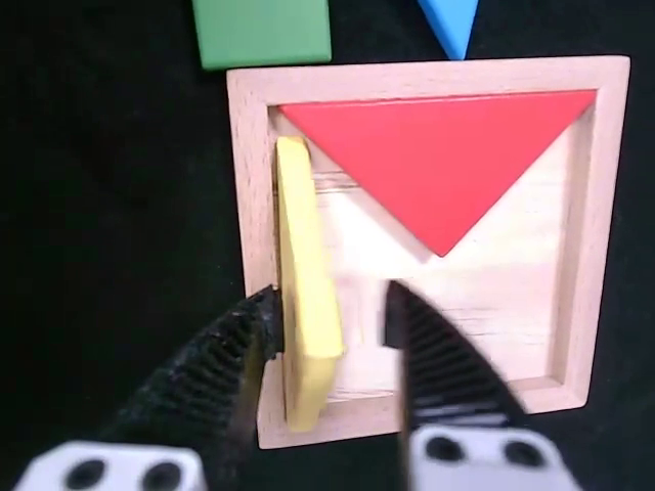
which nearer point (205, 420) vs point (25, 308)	point (205, 420)
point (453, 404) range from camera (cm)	9
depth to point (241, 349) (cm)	10
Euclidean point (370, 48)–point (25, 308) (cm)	14
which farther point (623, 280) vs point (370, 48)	point (623, 280)
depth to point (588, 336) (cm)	18
